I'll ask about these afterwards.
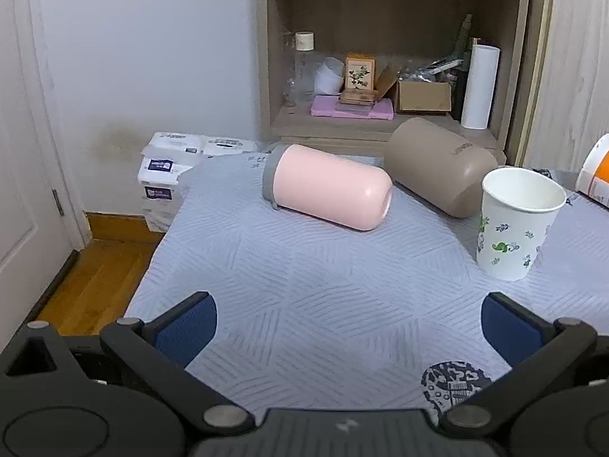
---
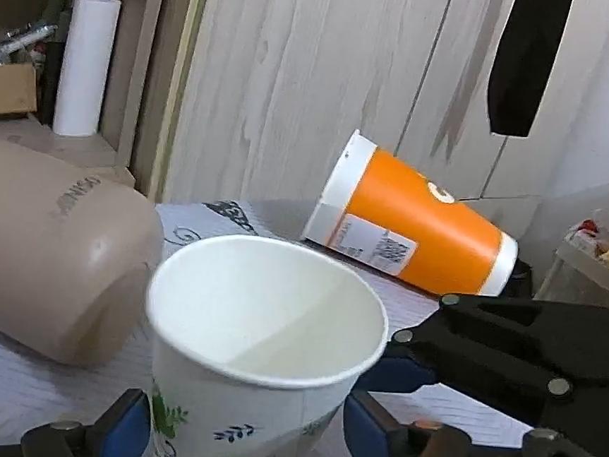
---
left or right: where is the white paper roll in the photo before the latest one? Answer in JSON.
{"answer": "right"}
